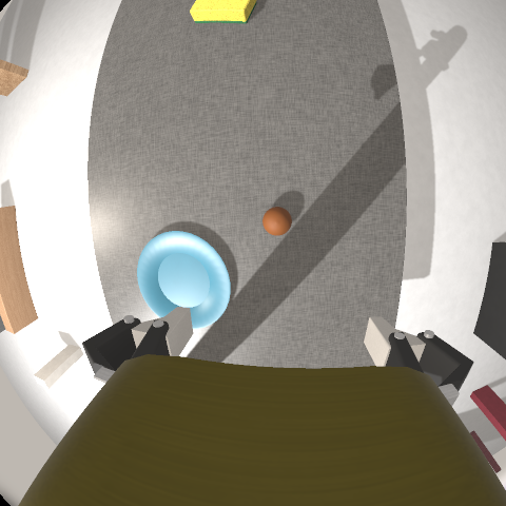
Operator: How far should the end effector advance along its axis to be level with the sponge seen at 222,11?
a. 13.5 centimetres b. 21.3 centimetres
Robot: b.
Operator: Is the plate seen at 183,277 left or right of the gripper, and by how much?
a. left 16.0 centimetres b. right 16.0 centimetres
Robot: a.
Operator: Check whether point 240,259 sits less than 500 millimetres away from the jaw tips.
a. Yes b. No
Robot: a.
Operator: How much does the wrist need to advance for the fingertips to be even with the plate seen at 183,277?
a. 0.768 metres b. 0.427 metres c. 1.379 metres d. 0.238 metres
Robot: d.
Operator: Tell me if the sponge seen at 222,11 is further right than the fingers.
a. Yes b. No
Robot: b.
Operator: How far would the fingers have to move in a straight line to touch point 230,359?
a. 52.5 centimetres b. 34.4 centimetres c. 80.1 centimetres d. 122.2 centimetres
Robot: b.
